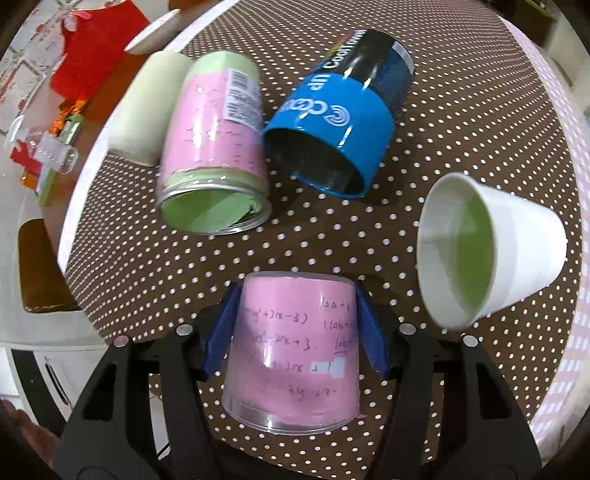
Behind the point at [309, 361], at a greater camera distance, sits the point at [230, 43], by 159 millimetres.
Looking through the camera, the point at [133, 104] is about 138 millimetres away.
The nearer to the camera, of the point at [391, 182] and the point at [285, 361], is the point at [285, 361].
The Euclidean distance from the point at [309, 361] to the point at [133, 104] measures 223 millimetres.
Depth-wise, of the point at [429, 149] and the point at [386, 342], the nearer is the point at [386, 342].
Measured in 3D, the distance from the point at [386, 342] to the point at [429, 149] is 139 millimetres.
